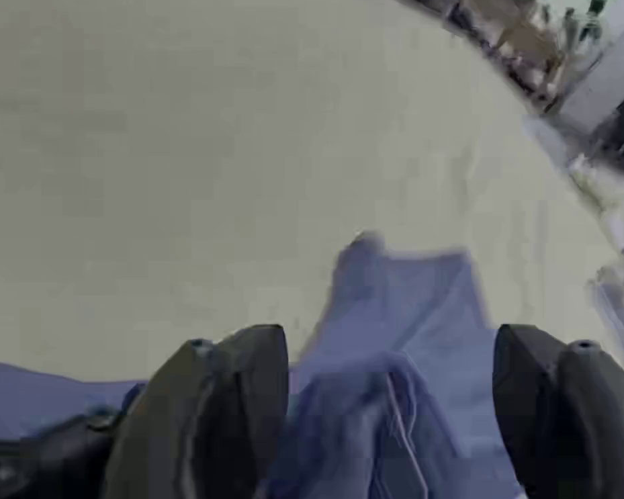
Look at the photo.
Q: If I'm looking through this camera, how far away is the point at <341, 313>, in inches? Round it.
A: Roughly 11 in
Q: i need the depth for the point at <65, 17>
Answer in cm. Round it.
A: Roughly 25 cm
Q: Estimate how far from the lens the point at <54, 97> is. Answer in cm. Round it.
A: Roughly 22 cm
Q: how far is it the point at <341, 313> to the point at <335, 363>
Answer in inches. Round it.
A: Roughly 2 in
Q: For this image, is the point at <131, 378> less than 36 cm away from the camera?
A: Yes
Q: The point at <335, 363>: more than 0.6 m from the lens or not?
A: No
